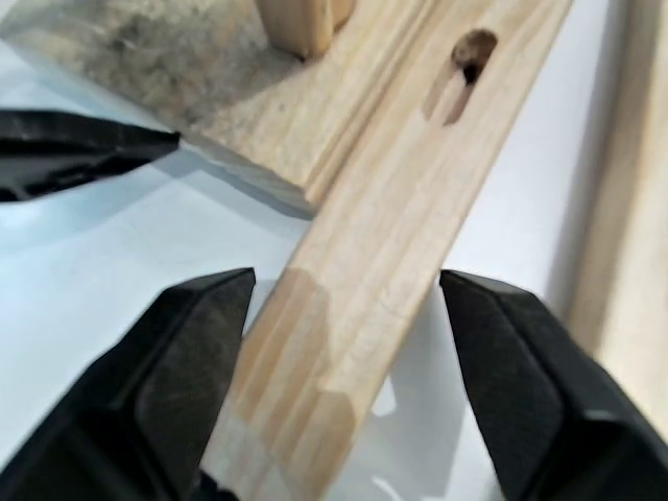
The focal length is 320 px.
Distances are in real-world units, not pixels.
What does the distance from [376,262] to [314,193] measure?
0.034m

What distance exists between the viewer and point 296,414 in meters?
0.087

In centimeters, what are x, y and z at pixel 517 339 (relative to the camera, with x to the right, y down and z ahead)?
(3.4, 1.4, 6.0)

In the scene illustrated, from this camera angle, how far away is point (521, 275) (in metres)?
0.114

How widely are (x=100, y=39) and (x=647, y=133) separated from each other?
7.69 inches

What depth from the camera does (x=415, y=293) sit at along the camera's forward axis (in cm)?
9.0

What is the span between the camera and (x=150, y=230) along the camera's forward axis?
135mm

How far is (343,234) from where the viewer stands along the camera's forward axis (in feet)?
0.313

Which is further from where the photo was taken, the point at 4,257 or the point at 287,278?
the point at 4,257

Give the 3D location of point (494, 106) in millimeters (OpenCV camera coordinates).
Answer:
(49, -50, 100)

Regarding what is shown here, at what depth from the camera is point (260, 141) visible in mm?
107

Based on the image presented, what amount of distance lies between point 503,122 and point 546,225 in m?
0.043

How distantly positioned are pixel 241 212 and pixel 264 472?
0.309ft

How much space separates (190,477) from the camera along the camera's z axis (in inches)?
2.52

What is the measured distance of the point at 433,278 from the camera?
91 mm

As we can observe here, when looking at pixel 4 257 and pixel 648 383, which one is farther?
pixel 4 257

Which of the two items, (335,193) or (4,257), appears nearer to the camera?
(335,193)

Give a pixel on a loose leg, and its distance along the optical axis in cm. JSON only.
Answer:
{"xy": [386, 209], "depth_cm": 9.7}
